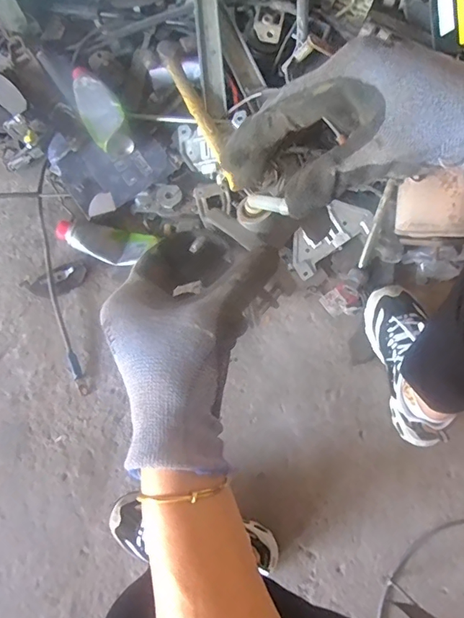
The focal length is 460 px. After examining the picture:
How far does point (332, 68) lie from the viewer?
0.244 meters

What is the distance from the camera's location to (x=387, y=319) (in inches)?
29.84

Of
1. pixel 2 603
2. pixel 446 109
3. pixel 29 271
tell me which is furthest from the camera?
pixel 29 271

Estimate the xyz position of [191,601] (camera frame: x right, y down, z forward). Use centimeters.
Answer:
(-2.0, 14.4, 22.8)

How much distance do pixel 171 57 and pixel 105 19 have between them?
0.669 feet

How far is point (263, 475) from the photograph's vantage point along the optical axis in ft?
2.561

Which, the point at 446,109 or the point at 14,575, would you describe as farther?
the point at 14,575

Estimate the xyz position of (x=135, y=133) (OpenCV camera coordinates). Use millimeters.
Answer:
(-177, -323, 854)

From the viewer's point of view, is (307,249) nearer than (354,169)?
No

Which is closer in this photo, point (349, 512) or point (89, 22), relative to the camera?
point (349, 512)

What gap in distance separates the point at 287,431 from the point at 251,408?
7.2 centimetres

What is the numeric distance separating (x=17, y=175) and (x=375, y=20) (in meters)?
0.730

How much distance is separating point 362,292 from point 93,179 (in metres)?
0.525

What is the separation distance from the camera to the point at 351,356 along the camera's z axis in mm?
820

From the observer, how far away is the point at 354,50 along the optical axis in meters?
0.238

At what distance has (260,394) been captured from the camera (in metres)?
0.807

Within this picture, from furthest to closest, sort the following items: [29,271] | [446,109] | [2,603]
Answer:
[29,271], [2,603], [446,109]

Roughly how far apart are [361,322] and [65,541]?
2.015 feet

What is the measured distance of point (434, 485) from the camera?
0.767 m

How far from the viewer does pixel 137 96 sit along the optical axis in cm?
86.4

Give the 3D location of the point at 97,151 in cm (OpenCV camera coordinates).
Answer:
(-25.0, -29.3, 86.3)

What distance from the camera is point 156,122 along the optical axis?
33.46 inches

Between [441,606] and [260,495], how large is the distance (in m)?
0.321
